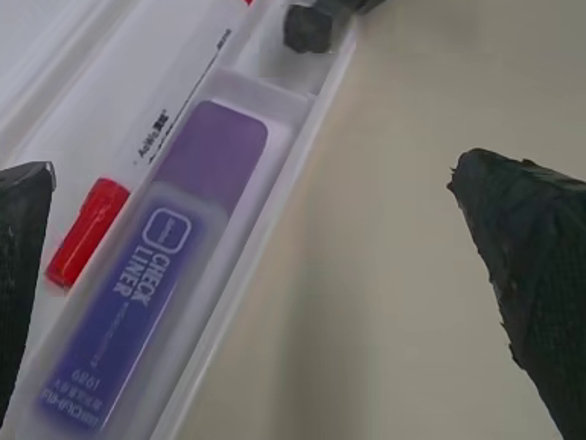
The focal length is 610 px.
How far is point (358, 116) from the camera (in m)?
0.209
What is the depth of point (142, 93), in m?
0.203
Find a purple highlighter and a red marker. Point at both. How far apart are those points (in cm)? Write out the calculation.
Purple highlighter: at (195, 191), depth ≈ 17.9 cm
Red marker: at (146, 137), depth ≈ 19.2 cm
Gap in the image plane ≈ 2.2 cm
Depth gap = 19.2 − 17.9 = 1.3 cm
Straight-line distance = √(gap in the image plane² + depth gap²) = √(2.2² + 1.3²) = 2.6 cm
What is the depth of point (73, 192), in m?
0.184
